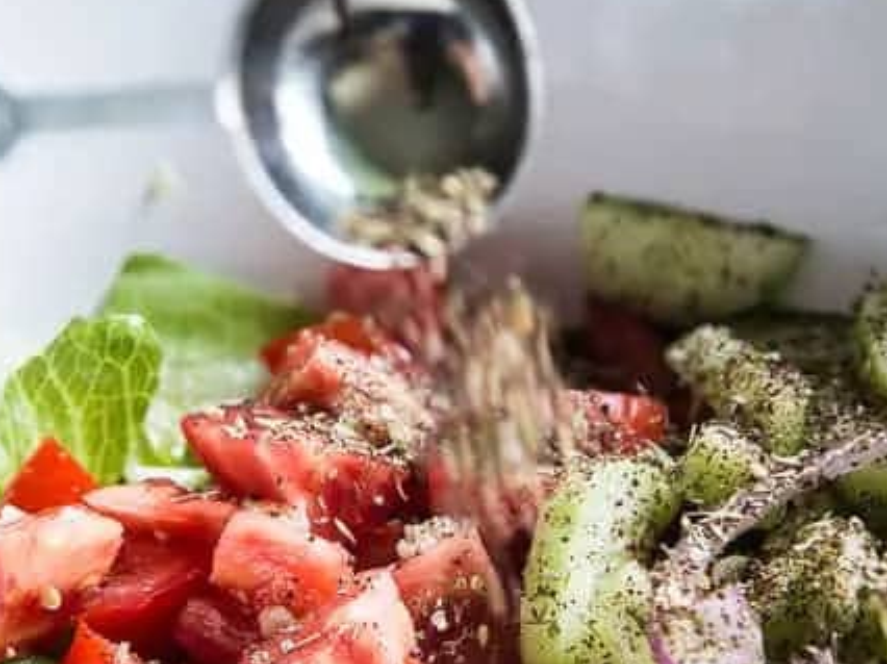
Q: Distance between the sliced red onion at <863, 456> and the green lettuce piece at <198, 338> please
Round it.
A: Looks like 9cm.
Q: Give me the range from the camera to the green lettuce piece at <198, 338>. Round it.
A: Approximately 45cm.
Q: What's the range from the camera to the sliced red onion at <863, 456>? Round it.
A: It's 40cm away.
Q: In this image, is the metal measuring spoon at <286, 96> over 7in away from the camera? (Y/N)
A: Y.
